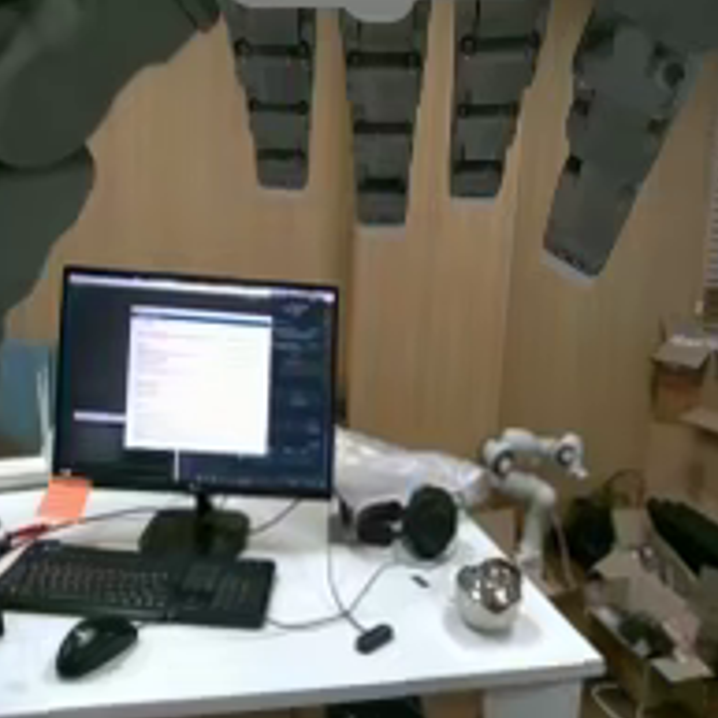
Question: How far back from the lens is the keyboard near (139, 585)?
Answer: 83.3 centimeters

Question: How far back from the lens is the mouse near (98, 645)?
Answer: 68.2 centimeters

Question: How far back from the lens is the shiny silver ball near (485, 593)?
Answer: 84.8 centimeters

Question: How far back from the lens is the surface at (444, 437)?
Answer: 260.4 centimeters

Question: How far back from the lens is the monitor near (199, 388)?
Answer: 100.3 centimeters

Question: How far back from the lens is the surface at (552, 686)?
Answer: 78.5 centimeters

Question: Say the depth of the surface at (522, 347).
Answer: 293.9 centimeters

